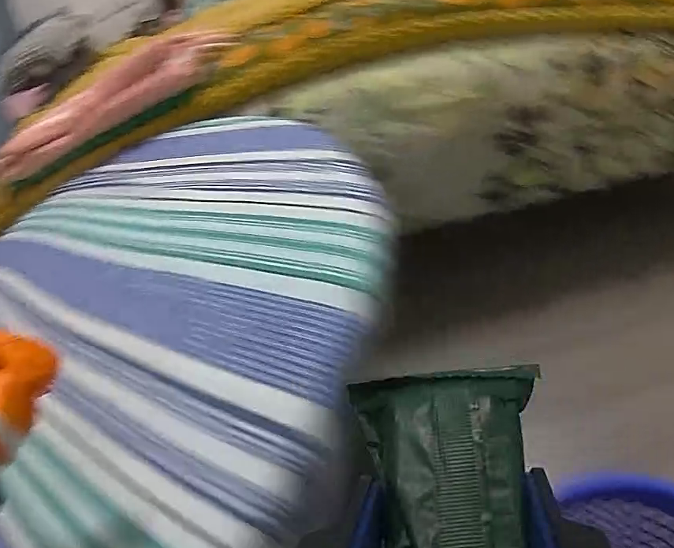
Is it the case that the point at x=258, y=184 is closer to the camera than the point at x=266, y=274? Write 1 for yes and 0 for no. Answer: 0
Distance from camera: which is greater, the dark green packet near x=452, y=478 or the yellow floral cover near x=526, y=52? Answer: The yellow floral cover.
From where this photo was taken, how far away is the point at x=229, y=268? Answer: 313 mm.
When you look at this picture and think about how far things are from the camera, which would you say is nearer, the point at x=283, y=463 or the point at x=413, y=351? Answer: The point at x=283, y=463.
Can you tell how far the point at x=549, y=393 is from the camera? Answer: 662 mm.
